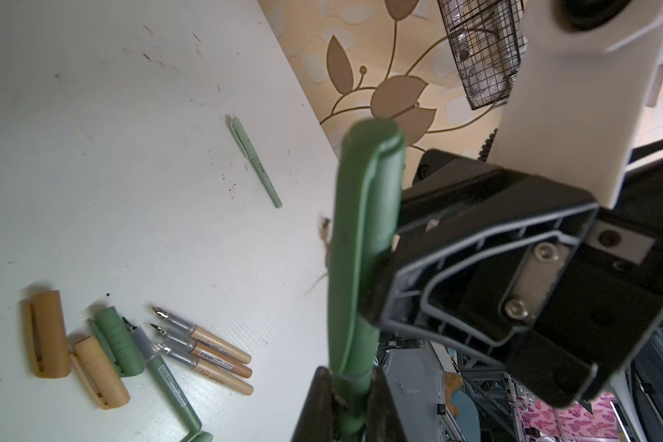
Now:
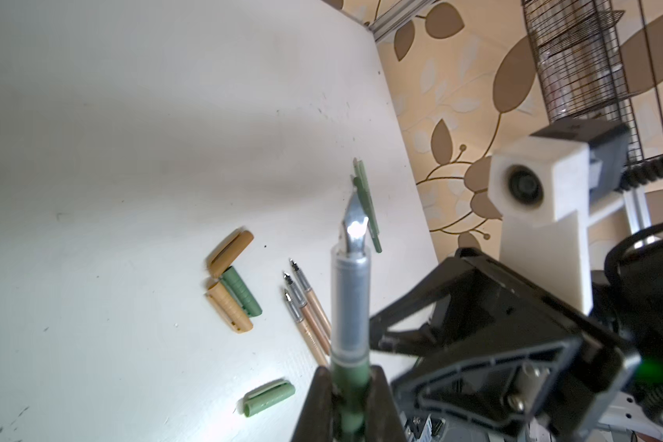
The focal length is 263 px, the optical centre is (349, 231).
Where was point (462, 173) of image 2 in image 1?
[367, 101]
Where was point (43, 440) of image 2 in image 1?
out of view
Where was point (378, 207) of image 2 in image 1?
[275, 171]
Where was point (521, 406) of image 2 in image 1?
moved
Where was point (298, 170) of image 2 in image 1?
[132, 163]
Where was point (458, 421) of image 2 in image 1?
moved
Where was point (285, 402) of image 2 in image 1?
out of view
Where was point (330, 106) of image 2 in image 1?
[164, 46]
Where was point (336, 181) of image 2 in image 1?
[204, 158]
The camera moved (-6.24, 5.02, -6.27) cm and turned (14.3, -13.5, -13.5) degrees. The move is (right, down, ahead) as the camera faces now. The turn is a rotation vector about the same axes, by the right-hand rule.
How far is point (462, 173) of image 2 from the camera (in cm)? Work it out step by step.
In image 1: (367, 101)
Lens distortion: small, but non-square pixels can throw off triangulation
Depth by eye ≈ 70.9 cm
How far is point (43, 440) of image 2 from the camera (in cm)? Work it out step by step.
In image 1: out of view, so can't triangulate
Depth by eye ≈ 16.4 cm
